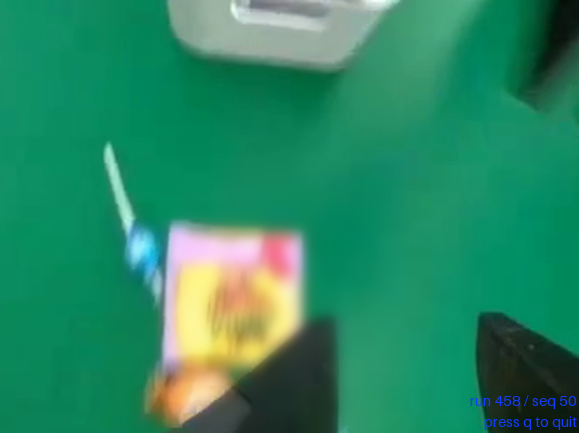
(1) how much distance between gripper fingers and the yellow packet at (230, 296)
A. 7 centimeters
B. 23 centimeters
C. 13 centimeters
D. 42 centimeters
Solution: B
